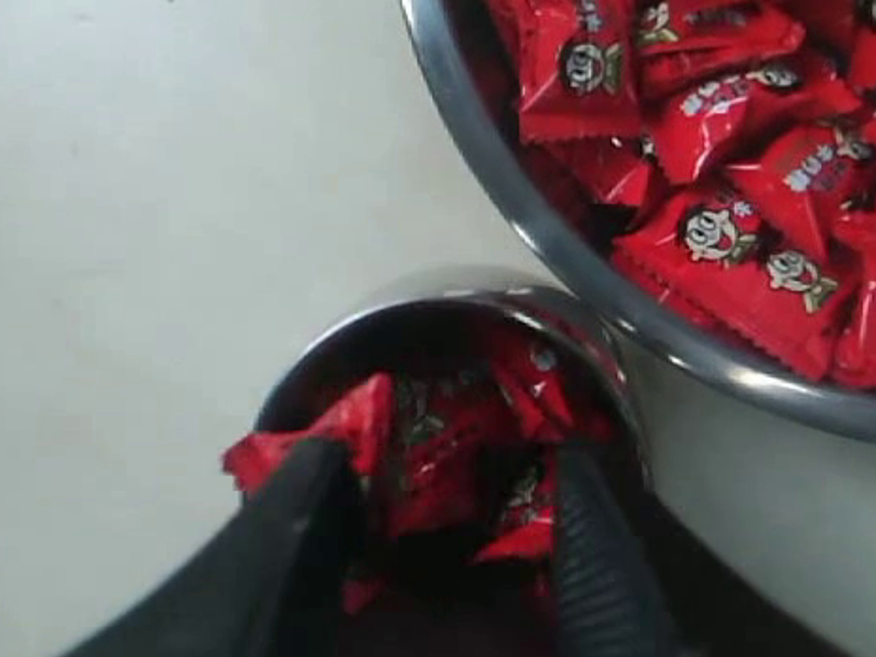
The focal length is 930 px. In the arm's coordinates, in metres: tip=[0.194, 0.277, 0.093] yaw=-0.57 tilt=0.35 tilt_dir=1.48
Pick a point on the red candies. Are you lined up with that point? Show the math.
Red candies: pixel (761, 68)
Spot straight below the gripper: (499, 404)
Gap right in the image ≈ 0.052 m
Gap up in the image ≈ 0.069 m
Image right, in the arm's axes = (cos(yaw), sin(yaw)) = (cos(-0.57), sin(-0.57)) = (0.842, -0.540)
Image up, in the arm's axes = (-sin(yaw), cos(yaw)) = (0.540, 0.842)
Move = gap right × image right + gap up × image up = 0.052 × (0.842, -0.540) + 0.069 × (0.540, 0.842) = (0.081, 0.030) m
Goal = tip + move = (0.194, 0.277) + (0.081, 0.030) = (0.275, 0.307) m
Distance to move = √(0.081² + 0.030²) = 0.086 m
Lined up (within 0.02 m)? 0.086 ≥ 0.02, so no
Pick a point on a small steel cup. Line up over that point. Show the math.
Small steel cup: pixel (412, 301)
Spot straight below the gripper: (499, 404)
Gap right in the image ≈ -0.011 m
Gap up in the image ≈ 0.023 m
Image right, in the arm's axes = (cos(yaw), sin(yaw)) = (cos(-0.57), sin(-0.57)) = (0.842, -0.540)
Image up, in the arm's axes = (-sin(yaw), cos(yaw)) = (0.540, 0.842)
Move = gap right × image right + gap up × image up = -0.011 × (0.842, -0.540) + 0.023 × (0.540, 0.842) = (0.003, 0.025) m
Goal = tip + move = (0.194, 0.277) + (0.003, 0.025) = (0.197, 0.302) m
Distance to move = √(0.003² + 0.025²) = 0.025 m
Lined up already (within 0.02 m)? 0.025 ≥ 0.02, so no
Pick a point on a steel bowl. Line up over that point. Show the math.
Steel bowl: pixel (478, 163)
Spot straight below the gripper: (499, 404)
Gap right in the image ≈ -0.006 m
Gap up in the image ≈ 0.048 m
Image right, in the arm's axes = (cos(yaw), sin(yaw)) = (cos(-0.57), sin(-0.57)) = (0.842, -0.540)
Image up, in the arm's axes = (-sin(yaw), cos(yaw)) = (0.540, 0.842)
Move = gap right × image right + gap up × image up = -0.006 × (0.842, -0.540) + 0.048 × (0.540, 0.842) = (0.021, 0.044) m
Goal = tip + move = (0.194, 0.277) + (0.021, 0.044) = (0.215, 0.321) m
Distance to move = √(0.021² + 0.044²) = 0.049 m
Lined up already (within 0.02 m)? 0.049 ≥ 0.02, so no
